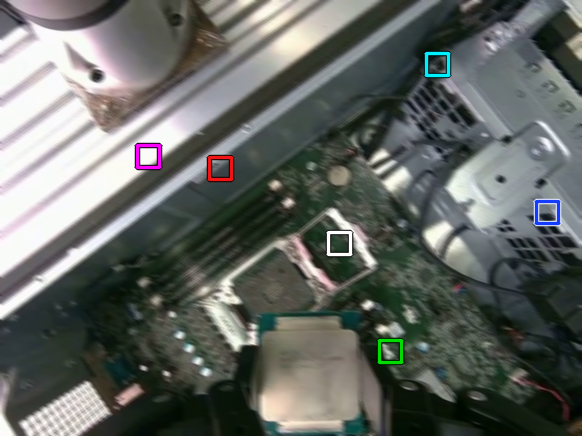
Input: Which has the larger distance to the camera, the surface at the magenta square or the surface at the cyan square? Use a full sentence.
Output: From the camera's viewpoint, the farther of the surface at the magenta square and the surface at the cyan square is the surface at the magenta square.
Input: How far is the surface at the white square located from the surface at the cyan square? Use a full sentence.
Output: The real-world distance between the surface at the white square and the surface at the cyan square is approximately 168 millimetres.
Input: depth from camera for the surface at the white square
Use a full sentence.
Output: In this image, the depth of the surface at the white square is roughly 337 millimetres.
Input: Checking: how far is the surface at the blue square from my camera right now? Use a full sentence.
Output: Relative to the camera, the surface at the blue square sits at a depth of 264 millimetres.
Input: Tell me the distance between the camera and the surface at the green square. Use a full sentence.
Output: Relative to the camera, the surface at the green square sits at a depth of 329 millimetres.
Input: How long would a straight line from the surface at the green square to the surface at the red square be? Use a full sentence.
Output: The estimated distance from the surface at the red square to the surface at the green square is 225 millimetres.
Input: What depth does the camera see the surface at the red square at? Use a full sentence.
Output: The camera depth at the surface at the red square is 246 millimetres.
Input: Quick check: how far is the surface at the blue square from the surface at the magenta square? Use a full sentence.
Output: From the surface at the blue square to the surface at the magenta square it is 357 millimetres.
